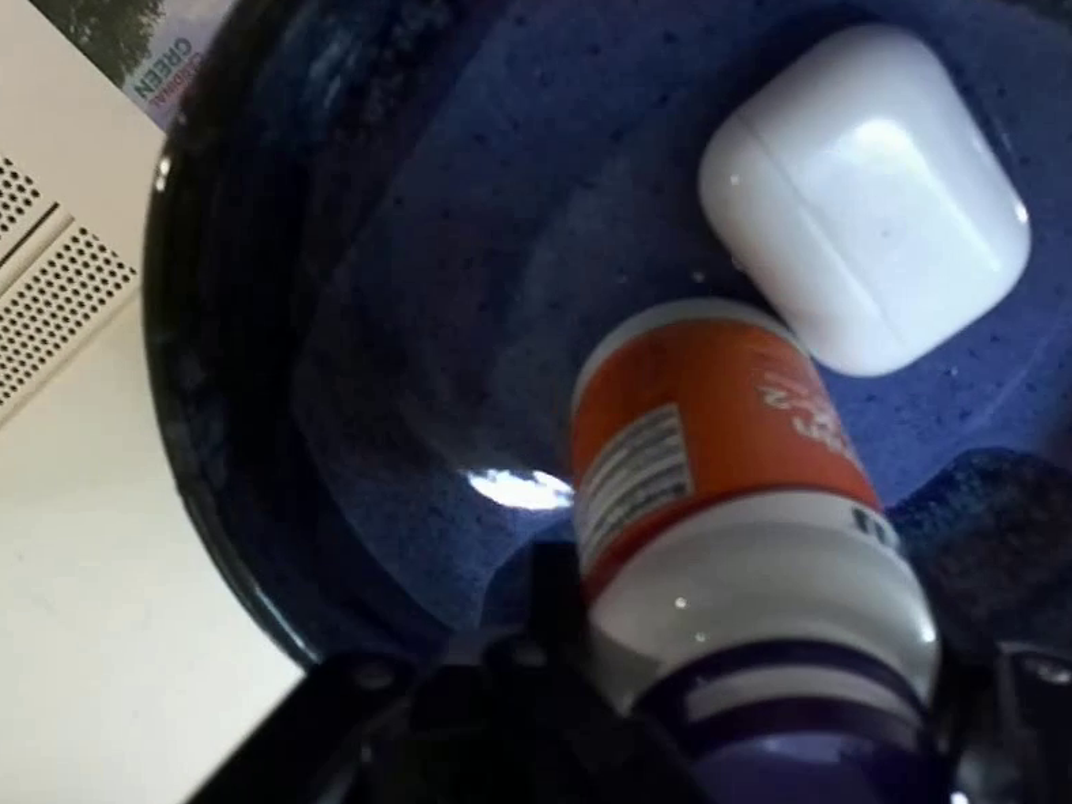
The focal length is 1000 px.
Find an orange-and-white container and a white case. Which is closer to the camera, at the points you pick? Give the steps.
Orange-and-white container: at (762, 566), depth ≈ 13.9 cm
White case: at (869, 203), depth ≈ 17.3 cm
Comparison: 13.9 < 17.3
Closer: orange-and-white container
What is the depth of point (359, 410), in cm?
19.3
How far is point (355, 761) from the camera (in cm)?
10.1
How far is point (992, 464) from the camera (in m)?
0.213
